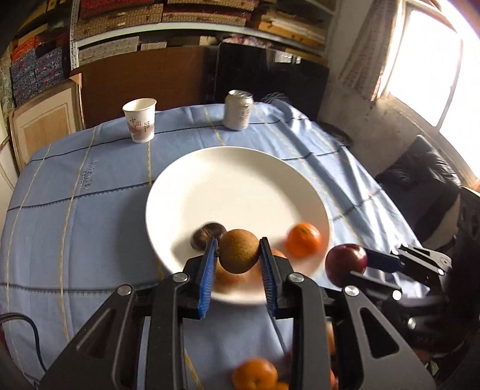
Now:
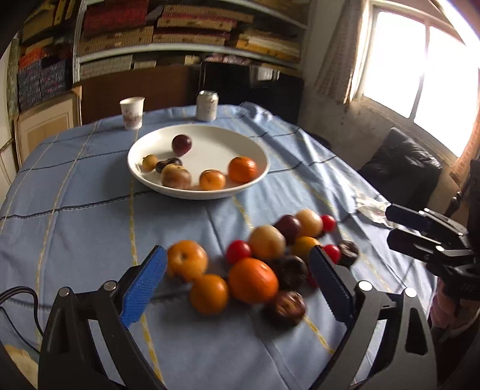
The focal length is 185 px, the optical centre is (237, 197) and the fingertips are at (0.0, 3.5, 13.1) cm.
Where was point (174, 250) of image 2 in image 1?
[246, 373]
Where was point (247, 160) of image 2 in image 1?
[311, 230]
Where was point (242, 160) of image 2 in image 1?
[306, 233]
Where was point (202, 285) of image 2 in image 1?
out of view
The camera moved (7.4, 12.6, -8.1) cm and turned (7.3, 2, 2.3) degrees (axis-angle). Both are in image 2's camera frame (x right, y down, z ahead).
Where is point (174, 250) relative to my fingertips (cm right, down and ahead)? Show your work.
Match in image 1: (246, 373)
Lens distortion: too large to triangulate
Depth by eye ≈ 16.9 cm
Right of the camera ≈ -6.2 cm
Down from the camera ≈ 5.1 cm
From the fingertips = (right, down, depth) - fingertips = (-6.2, 5.1, 16.9) - (0.0, 3.5, 13.1) = (-6.2, 1.6, 3.8) cm
Would closing now pinch that exact spot? no
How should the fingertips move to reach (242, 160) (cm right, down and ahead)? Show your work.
Match in image 1: (306, 233)
Lens distortion: small
Corrected for the turn = (306, 233) rotated by (-7.3, -2, -2.3) degrees = (303, 255)
Shift in y = 255 - 160 = 95 px
Pixels from centre = 255 - 197 = 58 px
Depth = (focal length · move down - pixels from centre · move ahead) / shift = (185 · 12.6 - 58 · (-8.1)) / 95 = (2331 - (-469.8)) / 95 = 2800.8 / 95 = 29.5 cm
Right of the camera = (x - centre x) · depth / focal length = (242 - 237) · 29.5 / 185 = 0.8 cm
Down from the camera = (y - centre y) · depth / focal length = (160 - 197) · 29.5 / 185 = -5.9 cm
From the fingertips = (right, down, depth) - fingertips = (0.8, -5.9, 29.5) - (0.0, 3.5, 13.1) = (0.8, -9.4, 16.4) cm
Would closing now pinch that exact spot? no
